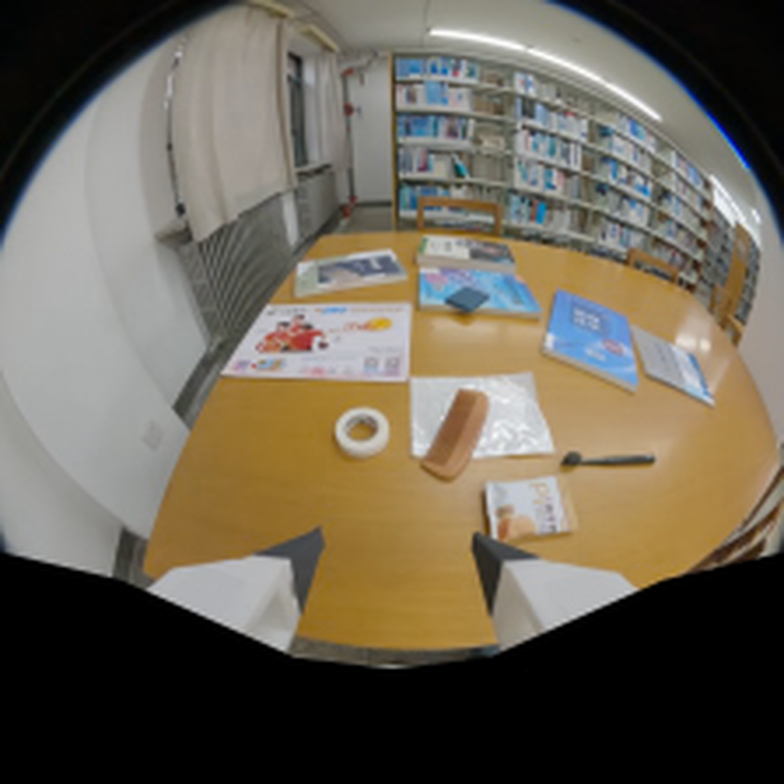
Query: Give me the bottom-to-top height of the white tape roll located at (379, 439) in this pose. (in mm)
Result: I'd say 16 millimeters.
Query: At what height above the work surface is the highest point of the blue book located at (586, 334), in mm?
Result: Its top is 17 millimeters up.
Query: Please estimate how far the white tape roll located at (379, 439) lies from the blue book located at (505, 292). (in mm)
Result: Looks like 461 millimeters.
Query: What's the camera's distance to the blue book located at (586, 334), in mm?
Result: It's about 520 millimeters away.
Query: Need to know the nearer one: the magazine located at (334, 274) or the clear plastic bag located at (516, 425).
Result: Closer: the clear plastic bag
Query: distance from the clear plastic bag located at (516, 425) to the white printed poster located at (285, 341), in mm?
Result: Best guess: 415 millimeters.
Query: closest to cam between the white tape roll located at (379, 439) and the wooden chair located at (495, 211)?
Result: the white tape roll
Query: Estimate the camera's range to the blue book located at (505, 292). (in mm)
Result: 620 millimeters, roughly.
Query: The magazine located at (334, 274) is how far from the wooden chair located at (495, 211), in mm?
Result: ~869 millimeters
